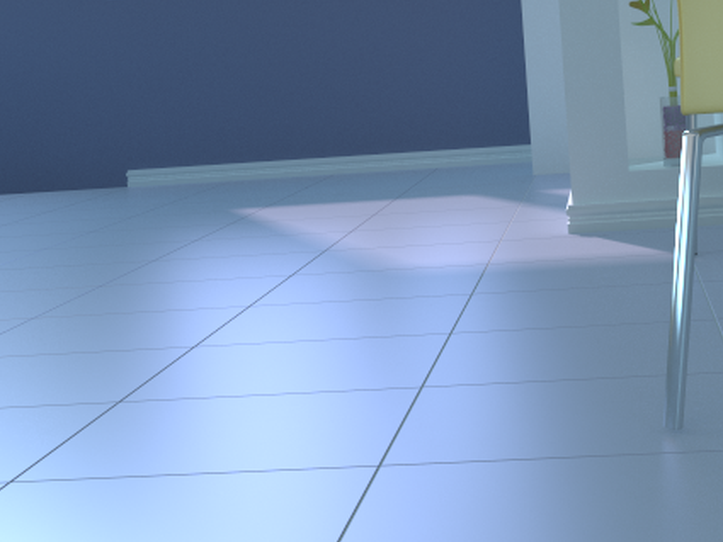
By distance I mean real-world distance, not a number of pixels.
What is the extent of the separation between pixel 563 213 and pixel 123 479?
228 cm

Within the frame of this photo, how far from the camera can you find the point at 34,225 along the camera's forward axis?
450 centimetres

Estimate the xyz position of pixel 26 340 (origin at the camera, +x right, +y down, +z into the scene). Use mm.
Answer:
(-536, 109, 2492)

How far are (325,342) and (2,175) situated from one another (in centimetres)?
383

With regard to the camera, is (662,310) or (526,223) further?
(526,223)

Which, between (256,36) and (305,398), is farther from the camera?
(256,36)

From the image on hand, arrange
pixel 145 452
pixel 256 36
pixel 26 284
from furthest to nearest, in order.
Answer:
pixel 256 36
pixel 26 284
pixel 145 452

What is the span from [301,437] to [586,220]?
5.63 ft

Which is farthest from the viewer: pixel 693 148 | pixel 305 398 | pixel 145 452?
pixel 305 398

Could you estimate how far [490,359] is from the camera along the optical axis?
203cm

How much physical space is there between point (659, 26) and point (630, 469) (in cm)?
201

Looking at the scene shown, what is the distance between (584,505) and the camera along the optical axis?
136 cm

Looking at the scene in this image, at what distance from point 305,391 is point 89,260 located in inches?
66.0

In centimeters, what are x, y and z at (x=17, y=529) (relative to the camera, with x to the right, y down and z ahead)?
(-32, 24, 145)

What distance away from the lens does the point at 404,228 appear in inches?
144

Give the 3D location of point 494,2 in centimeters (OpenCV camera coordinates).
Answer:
(48, -98, 543)

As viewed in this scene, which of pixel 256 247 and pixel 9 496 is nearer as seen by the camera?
pixel 9 496

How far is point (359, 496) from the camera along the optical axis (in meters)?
1.46

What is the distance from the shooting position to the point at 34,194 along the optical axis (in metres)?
5.73

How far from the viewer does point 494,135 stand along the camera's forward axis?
551 centimetres

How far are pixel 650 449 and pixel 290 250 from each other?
194 centimetres

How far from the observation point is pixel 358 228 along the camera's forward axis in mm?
3738

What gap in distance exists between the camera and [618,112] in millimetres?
3264
